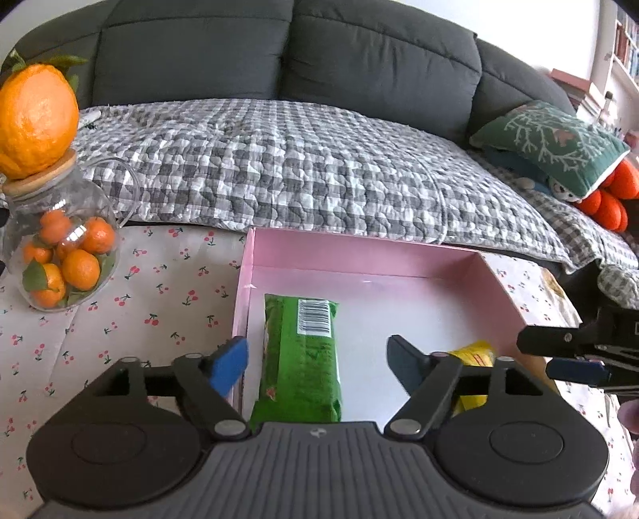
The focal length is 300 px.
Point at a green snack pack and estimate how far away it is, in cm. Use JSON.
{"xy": [300, 379], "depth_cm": 15.9}
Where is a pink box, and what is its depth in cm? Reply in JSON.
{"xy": [438, 296], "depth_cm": 30.0}
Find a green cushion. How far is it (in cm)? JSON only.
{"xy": [540, 134], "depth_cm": 53.3}
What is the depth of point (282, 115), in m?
0.537
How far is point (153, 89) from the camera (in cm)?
58.9
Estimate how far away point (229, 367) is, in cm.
10.8
